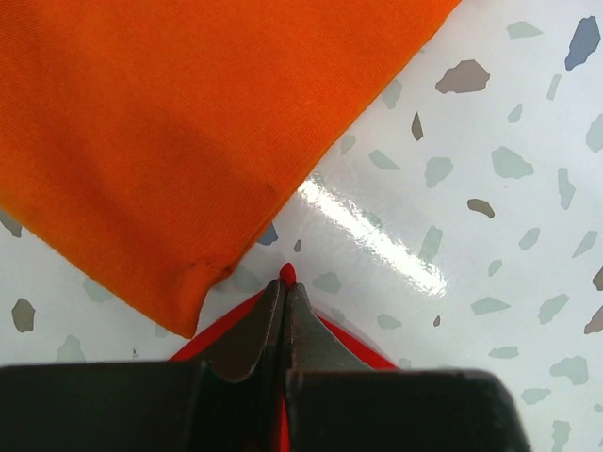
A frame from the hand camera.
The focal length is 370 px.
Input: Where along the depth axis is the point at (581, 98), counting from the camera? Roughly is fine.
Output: 15 cm
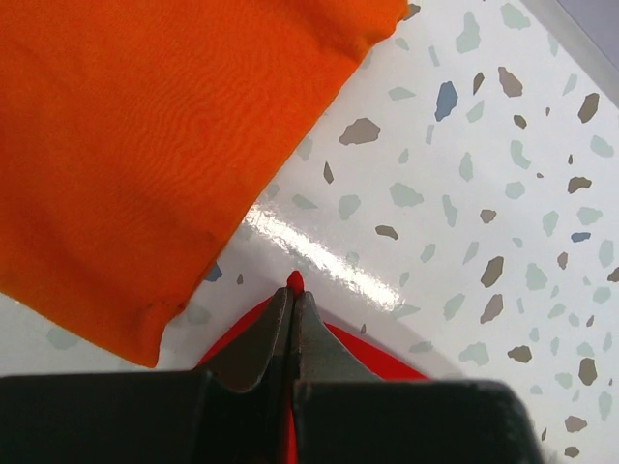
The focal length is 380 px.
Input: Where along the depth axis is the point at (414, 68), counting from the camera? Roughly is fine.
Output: 20 cm
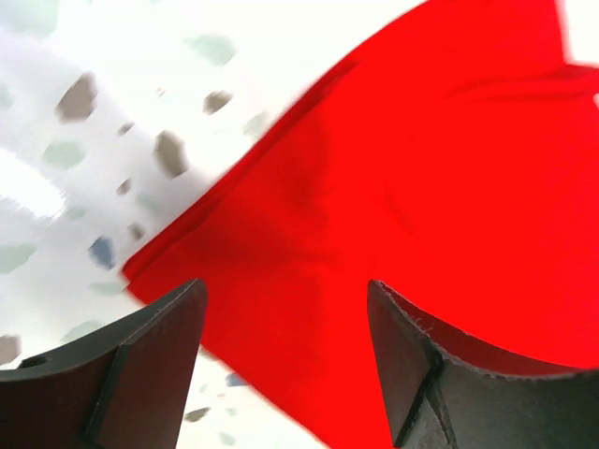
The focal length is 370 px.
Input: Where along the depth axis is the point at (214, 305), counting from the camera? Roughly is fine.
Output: 19 cm
